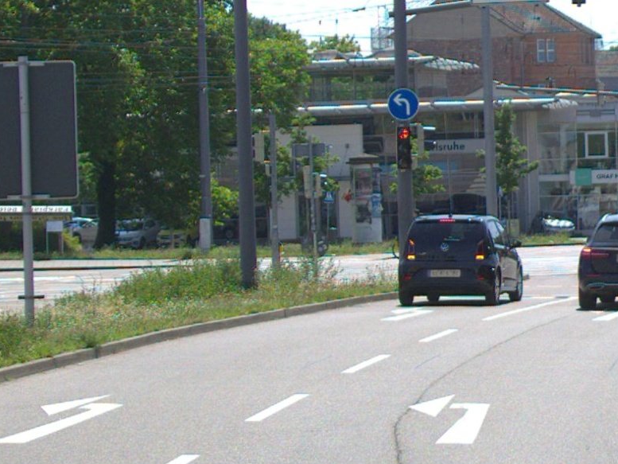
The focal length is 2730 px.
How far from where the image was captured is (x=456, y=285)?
4378 cm

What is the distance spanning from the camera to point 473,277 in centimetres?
4354

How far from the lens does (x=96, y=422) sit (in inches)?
815

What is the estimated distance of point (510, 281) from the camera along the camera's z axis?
43.8 m

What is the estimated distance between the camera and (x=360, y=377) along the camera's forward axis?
2589 cm

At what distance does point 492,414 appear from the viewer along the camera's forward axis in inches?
832

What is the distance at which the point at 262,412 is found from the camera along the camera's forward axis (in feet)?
70.5

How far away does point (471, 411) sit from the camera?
21.6 m

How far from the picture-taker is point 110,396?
23.7m
